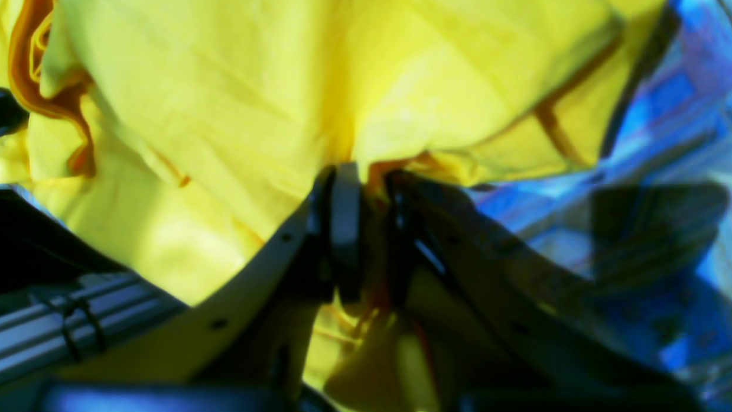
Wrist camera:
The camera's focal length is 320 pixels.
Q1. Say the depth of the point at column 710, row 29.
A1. It's roughly 75 millimeters from the lens.

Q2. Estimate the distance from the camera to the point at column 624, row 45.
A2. Around 83 millimeters.

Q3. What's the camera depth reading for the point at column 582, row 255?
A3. 97 millimeters or so.

